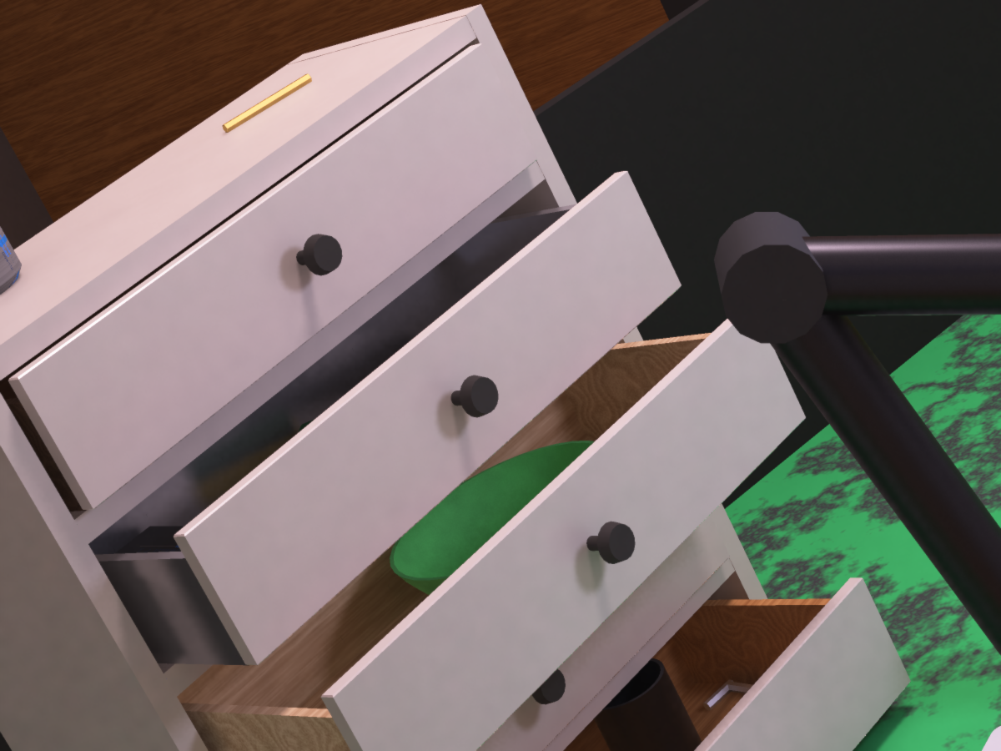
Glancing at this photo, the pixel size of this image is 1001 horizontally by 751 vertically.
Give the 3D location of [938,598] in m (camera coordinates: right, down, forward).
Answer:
(0.355, 0.181, 1.973)

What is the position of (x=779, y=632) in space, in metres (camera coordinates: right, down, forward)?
(0.216, 0.199, 1.885)

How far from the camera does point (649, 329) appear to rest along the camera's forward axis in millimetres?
2267

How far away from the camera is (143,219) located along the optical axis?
5.332ft

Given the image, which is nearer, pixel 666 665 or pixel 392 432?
pixel 392 432

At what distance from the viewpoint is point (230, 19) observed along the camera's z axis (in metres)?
4.604

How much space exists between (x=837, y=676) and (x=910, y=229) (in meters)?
0.774

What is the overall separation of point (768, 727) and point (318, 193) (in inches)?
19.42

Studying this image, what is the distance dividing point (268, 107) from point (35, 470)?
40.7cm

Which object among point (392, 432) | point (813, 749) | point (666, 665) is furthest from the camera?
point (666, 665)

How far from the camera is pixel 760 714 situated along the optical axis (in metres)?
1.720

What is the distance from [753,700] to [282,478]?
41.3 centimetres

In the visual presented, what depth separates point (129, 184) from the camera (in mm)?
1763

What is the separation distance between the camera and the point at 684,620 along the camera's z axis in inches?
73.47

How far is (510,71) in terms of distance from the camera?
1.785 metres

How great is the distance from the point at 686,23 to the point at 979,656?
71.3 cm

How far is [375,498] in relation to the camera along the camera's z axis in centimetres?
155.2

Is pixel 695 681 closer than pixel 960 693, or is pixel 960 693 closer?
pixel 960 693

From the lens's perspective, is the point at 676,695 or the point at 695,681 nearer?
the point at 676,695

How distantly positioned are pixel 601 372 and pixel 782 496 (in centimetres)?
48.9

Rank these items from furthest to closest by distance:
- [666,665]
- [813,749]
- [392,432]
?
[666,665]
[813,749]
[392,432]

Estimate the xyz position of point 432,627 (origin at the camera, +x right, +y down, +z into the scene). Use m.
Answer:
(-0.042, 0.156, 1.501)

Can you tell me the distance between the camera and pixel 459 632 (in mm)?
1515
